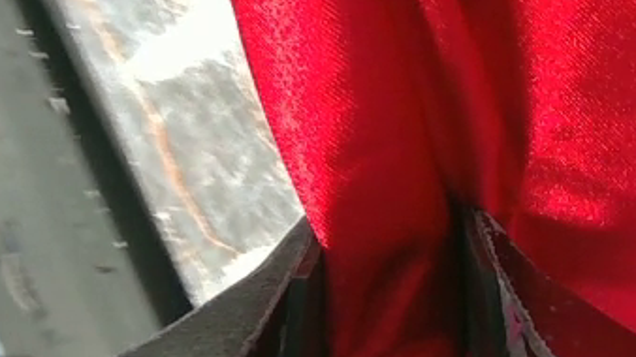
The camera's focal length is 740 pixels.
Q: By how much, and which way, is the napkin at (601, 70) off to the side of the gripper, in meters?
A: 0.035 meters right.
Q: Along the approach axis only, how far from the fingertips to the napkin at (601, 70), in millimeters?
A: Approximately 8 millimeters.
